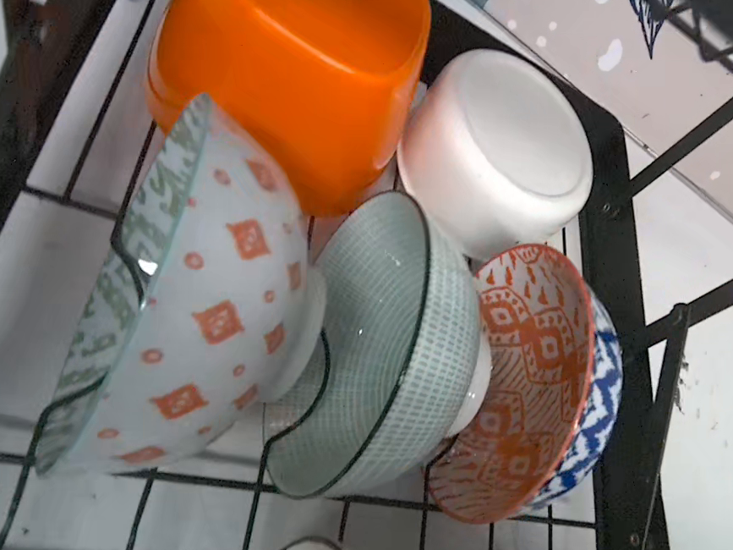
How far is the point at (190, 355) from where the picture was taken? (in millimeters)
It's 163 mm away.
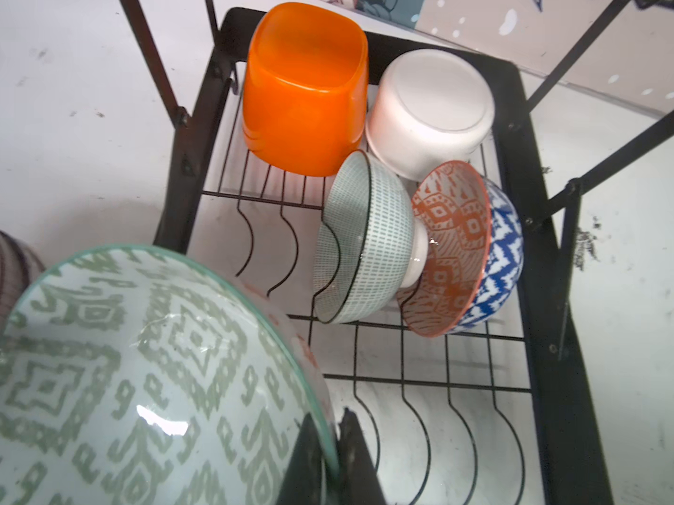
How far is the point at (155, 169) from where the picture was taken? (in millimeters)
It's 290 mm away.
